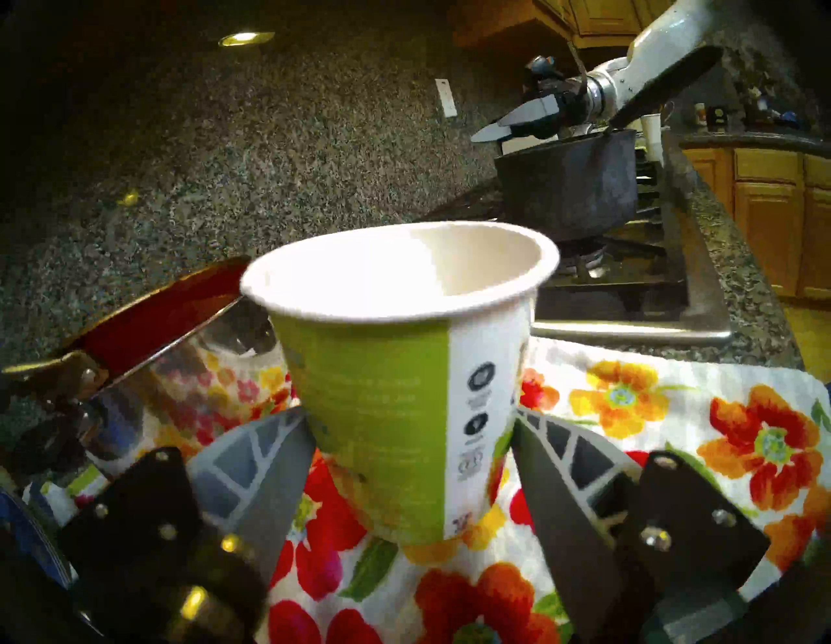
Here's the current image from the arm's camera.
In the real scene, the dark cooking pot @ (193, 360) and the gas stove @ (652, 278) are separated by 31.3cm, point to point.
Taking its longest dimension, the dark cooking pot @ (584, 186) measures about 13.2cm.
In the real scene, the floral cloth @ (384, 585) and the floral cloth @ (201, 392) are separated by 15.5cm, point to point.
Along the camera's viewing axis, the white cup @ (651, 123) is 101.1cm out.
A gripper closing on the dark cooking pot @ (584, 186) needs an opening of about 9.4cm.
